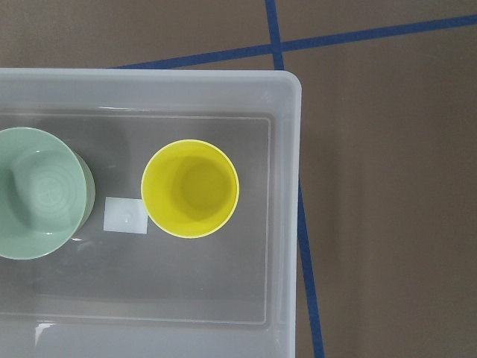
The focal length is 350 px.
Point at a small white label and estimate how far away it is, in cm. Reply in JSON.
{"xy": [125, 216], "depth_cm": 35.5}
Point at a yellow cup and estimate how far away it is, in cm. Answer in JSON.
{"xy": [191, 188], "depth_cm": 34.7}
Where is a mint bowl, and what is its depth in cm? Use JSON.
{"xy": [37, 192], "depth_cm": 35.7}
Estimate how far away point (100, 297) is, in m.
0.355
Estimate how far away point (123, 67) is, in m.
0.358
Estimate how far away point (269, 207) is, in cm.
34.9
